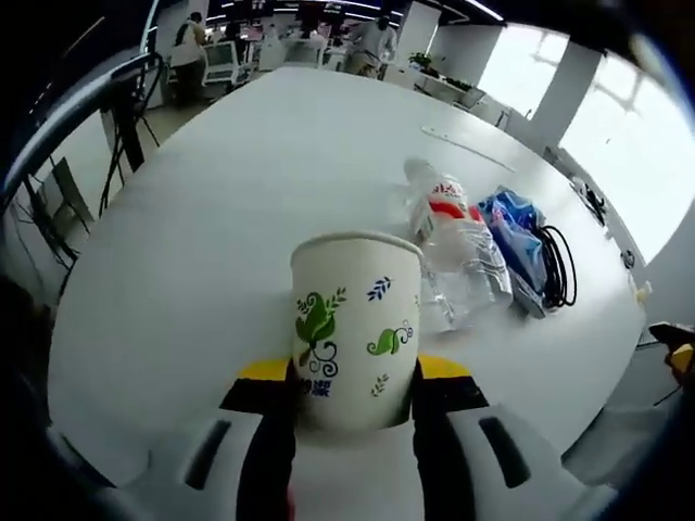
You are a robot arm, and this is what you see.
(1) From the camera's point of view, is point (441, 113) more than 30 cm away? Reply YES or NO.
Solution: YES.
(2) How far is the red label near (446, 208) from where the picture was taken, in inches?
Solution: 6.3 in.
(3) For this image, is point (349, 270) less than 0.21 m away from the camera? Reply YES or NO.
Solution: YES.
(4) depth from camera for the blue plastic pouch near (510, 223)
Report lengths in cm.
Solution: 21.1 cm.
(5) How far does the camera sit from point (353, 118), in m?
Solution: 0.363 m.
